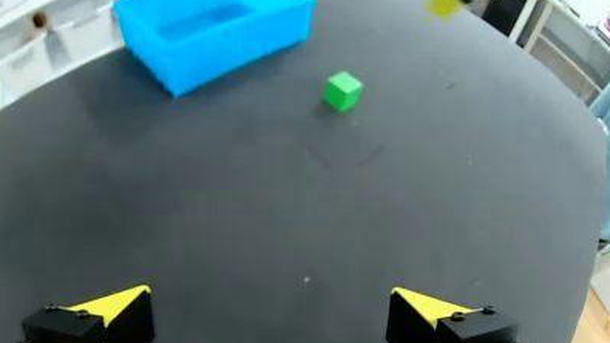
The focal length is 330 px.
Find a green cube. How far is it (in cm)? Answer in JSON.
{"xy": [345, 90], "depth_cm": 34.3}
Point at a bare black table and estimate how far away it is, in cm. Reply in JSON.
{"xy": [227, 213], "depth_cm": 27.8}
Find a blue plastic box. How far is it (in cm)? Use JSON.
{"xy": [227, 57], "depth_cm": 36.9}
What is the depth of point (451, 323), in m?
0.077
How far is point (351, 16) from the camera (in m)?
0.519
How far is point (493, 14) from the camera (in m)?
1.698
